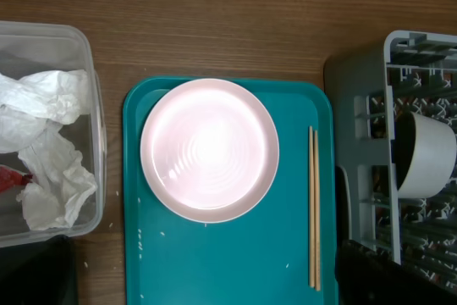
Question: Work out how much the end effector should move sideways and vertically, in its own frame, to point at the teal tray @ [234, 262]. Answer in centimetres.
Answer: Right: 4.0 cm, down: 23.2 cm

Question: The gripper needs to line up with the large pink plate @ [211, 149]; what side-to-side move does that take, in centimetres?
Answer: Right: 0.7 cm

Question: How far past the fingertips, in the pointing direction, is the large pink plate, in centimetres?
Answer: 27.0 cm

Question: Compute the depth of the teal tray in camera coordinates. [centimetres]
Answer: 38.3 cm

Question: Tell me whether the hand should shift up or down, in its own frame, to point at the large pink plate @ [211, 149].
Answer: Down

